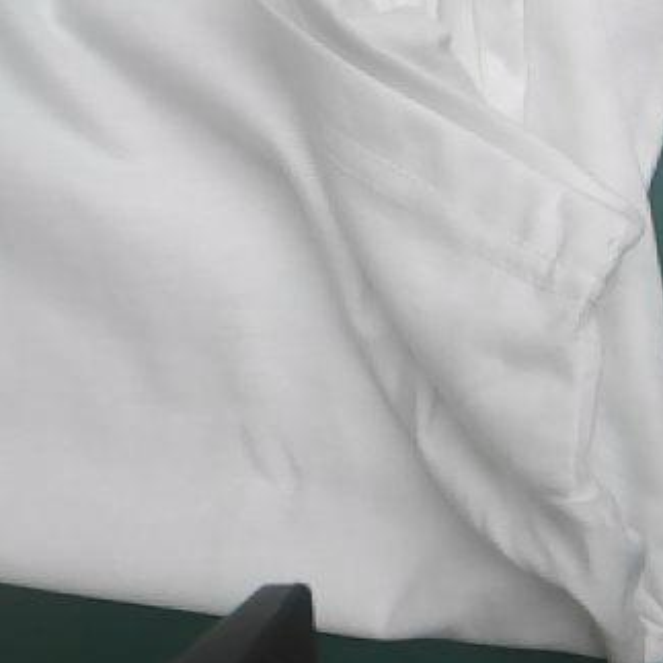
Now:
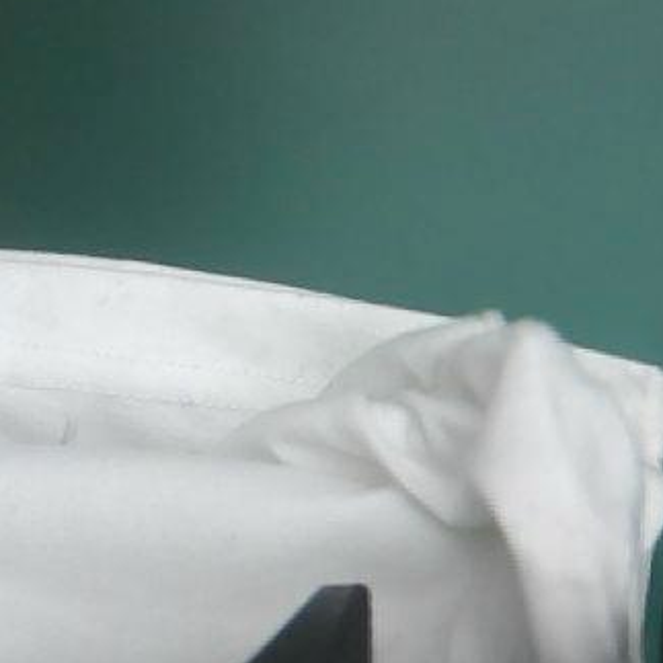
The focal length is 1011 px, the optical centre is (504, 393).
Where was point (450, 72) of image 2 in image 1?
out of view
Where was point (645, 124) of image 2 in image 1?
out of view
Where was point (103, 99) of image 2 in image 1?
out of view
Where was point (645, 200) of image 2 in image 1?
out of view
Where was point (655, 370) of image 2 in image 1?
out of view
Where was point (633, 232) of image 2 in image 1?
out of view
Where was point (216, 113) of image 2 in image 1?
out of view
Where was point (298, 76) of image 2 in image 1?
out of view
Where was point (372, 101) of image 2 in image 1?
out of view
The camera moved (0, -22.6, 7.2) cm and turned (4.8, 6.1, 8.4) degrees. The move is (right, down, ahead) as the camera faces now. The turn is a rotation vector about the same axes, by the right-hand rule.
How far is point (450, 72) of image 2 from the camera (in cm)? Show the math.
Match in image 1: out of view, so can't triangulate
Estimated depth ≈ 19.4 cm
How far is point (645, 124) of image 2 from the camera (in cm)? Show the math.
Match in image 1: out of view, so can't triangulate
Estimated depth ≈ 19.4 cm
